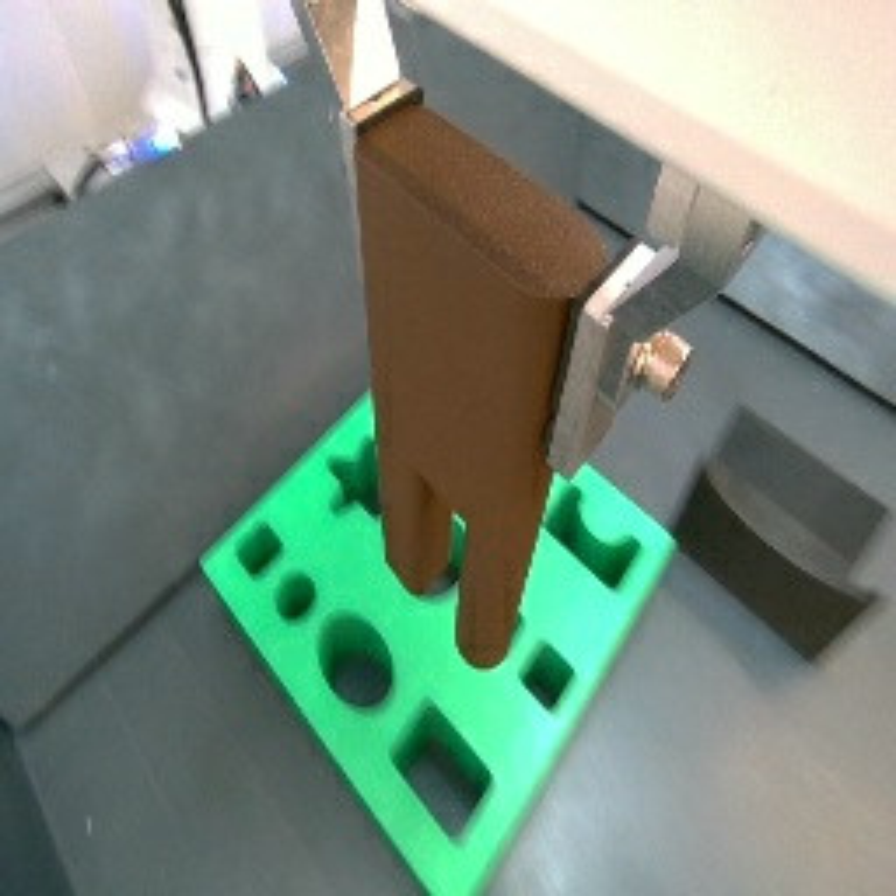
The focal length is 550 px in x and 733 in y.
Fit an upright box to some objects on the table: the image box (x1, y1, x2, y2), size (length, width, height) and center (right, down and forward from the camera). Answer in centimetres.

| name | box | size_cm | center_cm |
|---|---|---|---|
| dark gray curved block | [676, 410, 886, 658] | [11.1, 10.3, 6.3] | [24.6, 4.0, 40.8] |

